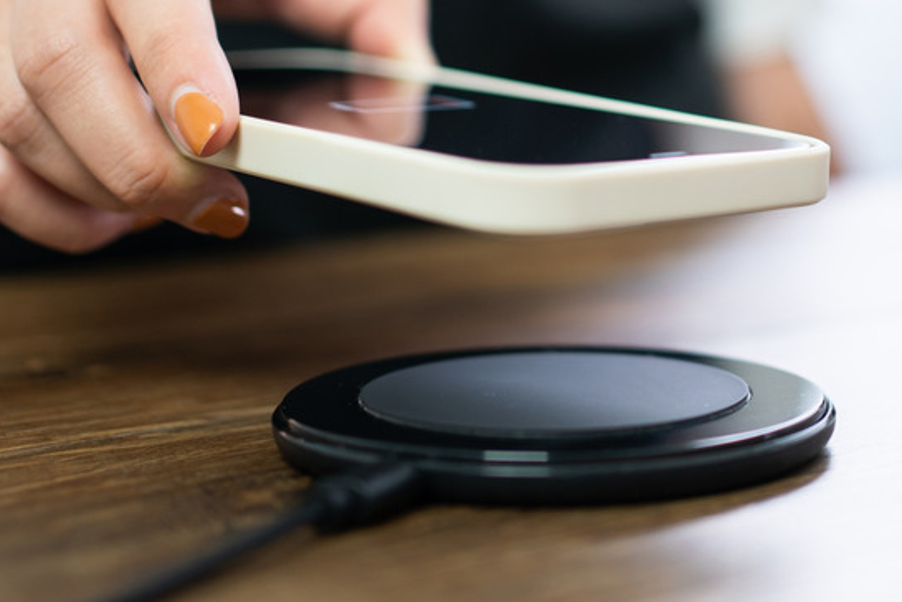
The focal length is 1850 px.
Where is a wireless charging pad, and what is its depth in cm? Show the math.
Location: (560, 422)
Edges: (273, 422), (833, 422)
Span in the image = 833 - 273 = 560 px
True span ~ 9.8 cm
Depth = focal length * true span / span in the image = 1850 * 9.8 / 560 = 32.4 cm
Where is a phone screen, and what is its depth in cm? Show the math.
Location: (479, 123)
Edges: (242, 93), (797, 143)
Span in the image = sqrt((797 - 242)**2 + (143 - 93)**2) = 557 px
True span ~ 11.3 cm
Depth = focal length * true span / span in the image = 1850 * 11.3 / 557 = 37.5 cm
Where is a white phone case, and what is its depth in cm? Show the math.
Location: (519, 184)
Edges: (197, 159), (821, 194)
Span in the image = sqrt((821 - 197)**2 + (194 - 159)**2) = 625 px
True span ~ 10.4 cm
Depth = focal length * true span / span in the image = 1850 * 10.4 / 625 = 30.8 cm
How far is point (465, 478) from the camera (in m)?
0.307
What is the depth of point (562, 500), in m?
0.306
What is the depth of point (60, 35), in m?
0.408
